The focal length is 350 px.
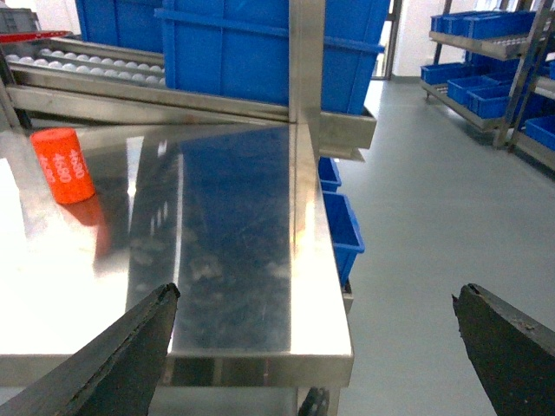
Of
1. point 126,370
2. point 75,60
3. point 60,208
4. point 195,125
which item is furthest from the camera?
point 75,60

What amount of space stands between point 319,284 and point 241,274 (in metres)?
0.072

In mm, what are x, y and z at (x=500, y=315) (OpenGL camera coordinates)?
(51, -24, -82)

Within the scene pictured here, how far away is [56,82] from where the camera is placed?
28.91 inches

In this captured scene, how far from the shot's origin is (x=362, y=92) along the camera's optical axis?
768 millimetres

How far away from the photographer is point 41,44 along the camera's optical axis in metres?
1.041

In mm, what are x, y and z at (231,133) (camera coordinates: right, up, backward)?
(-103, 161, -678)

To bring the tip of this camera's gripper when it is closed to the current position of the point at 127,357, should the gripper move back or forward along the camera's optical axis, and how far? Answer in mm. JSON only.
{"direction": "back", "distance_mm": 23}

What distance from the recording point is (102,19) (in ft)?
3.671

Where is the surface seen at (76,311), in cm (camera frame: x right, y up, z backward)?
(-16.7, -7.8, -27.9)

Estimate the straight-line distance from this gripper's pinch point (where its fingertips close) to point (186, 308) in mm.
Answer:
208

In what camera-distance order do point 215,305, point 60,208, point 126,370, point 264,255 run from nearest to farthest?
point 126,370 → point 215,305 → point 264,255 → point 60,208

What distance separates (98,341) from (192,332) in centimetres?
19.5

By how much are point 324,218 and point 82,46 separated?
112.0 cm

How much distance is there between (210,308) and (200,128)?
1.651 feet

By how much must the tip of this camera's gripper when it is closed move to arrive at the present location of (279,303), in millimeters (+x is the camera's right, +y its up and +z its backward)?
(-13, -50, -185)

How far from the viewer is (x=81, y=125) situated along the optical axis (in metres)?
0.749

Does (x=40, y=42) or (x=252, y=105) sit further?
(x=40, y=42)

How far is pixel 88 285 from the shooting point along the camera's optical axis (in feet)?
1.000

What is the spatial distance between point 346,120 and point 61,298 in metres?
0.644

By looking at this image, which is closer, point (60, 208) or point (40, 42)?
point (60, 208)

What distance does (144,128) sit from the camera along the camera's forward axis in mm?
707

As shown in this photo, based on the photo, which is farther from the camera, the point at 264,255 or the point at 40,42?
the point at 40,42

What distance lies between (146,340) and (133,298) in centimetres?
23.0

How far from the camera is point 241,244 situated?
0.360 metres

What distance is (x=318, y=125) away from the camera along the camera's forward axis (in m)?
0.719

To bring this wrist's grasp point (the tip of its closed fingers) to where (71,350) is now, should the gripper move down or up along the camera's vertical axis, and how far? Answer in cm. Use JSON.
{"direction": "down", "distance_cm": 7.4}
